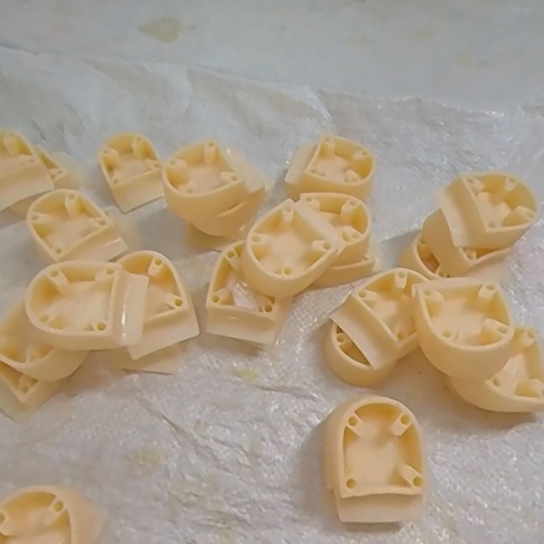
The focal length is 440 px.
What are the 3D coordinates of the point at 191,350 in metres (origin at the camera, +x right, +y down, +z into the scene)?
(-0.054, 0.052, 0.294)

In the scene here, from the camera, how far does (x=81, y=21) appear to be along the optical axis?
45.4cm

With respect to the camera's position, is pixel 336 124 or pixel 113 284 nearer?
pixel 113 284

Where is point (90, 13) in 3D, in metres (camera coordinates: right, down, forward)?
(-0.188, -0.268, 0.457)

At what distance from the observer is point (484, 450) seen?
26.2cm

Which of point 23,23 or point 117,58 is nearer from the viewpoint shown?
point 117,58

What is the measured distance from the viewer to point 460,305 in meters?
0.25

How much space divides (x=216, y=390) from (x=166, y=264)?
0.09 meters

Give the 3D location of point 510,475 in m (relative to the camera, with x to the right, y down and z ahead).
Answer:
(0.137, 0.117, 0.253)

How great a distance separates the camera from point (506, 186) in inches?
11.58

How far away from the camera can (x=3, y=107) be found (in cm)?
41.6

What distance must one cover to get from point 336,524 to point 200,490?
7.9 cm

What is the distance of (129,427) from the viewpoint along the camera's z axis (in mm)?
269

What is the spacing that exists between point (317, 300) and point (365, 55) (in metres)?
0.27

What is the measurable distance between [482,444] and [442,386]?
0.04 m

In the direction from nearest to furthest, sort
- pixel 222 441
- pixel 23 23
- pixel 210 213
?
1. pixel 222 441
2. pixel 210 213
3. pixel 23 23

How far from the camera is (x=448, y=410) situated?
0.28m

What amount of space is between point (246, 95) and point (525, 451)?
338 millimetres

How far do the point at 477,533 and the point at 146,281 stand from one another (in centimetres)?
23.5

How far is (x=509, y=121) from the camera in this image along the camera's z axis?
0.36m

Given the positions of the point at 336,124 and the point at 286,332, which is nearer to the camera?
the point at 286,332

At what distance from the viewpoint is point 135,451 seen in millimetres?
260

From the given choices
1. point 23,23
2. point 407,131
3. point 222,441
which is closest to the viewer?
point 222,441
